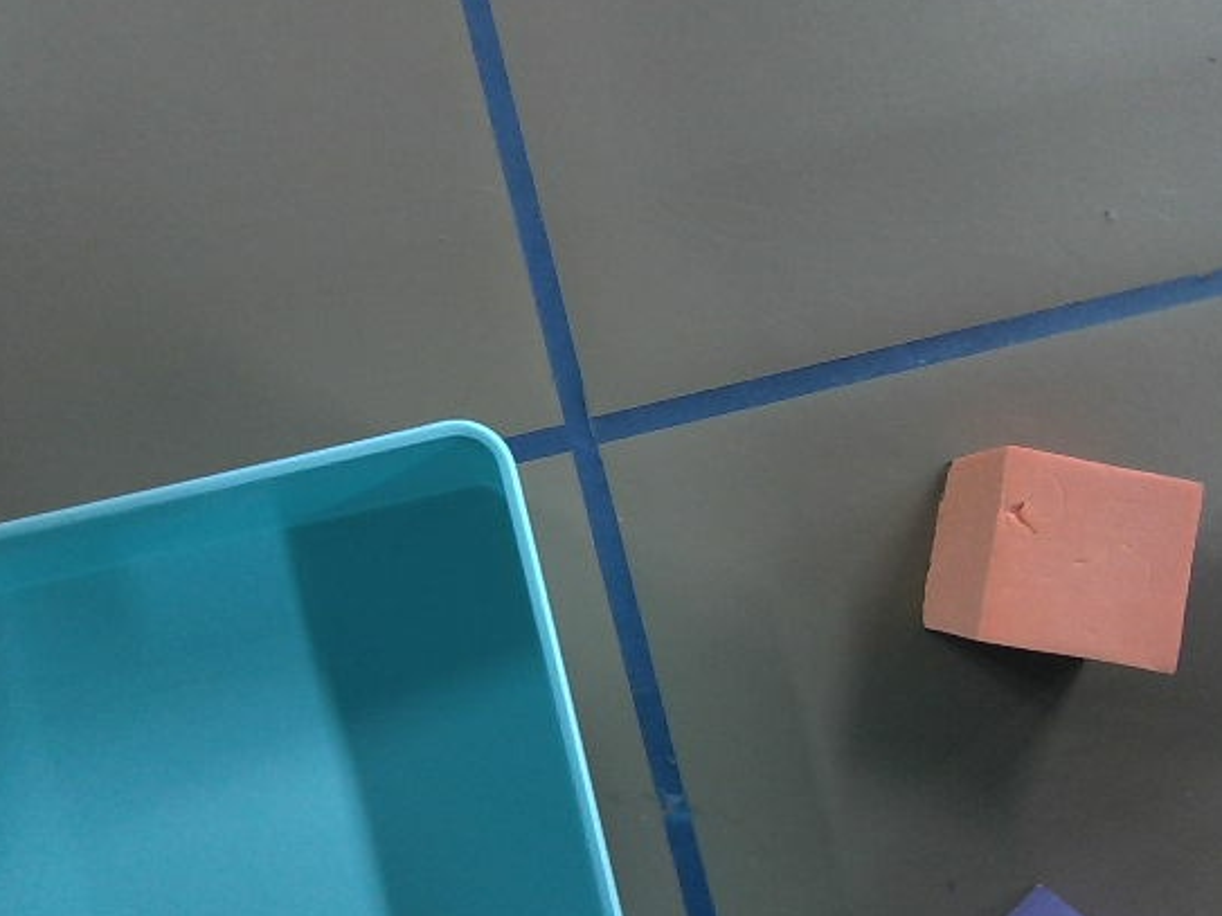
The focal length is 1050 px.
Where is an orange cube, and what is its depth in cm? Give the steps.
Pixel: (1058, 552)
Edges: (1046, 652), (1080, 459)
Size in the image = √((1080 - 1046)² + (652 - 459)²) = 196 px
Real size ≈ 6.0 cm
Depth = focal length × real size / size in the image = 1050 × 6.0 / 196 = 32.1 cm
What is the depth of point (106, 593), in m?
0.362
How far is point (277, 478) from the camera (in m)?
0.271
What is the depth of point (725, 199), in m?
0.378
